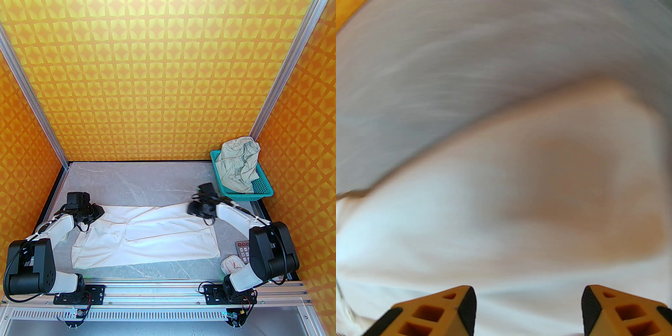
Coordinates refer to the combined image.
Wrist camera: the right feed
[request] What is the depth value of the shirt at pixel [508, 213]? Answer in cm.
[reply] 13.9
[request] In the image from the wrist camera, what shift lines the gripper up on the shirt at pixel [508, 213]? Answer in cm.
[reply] left 1.2 and up 0.2
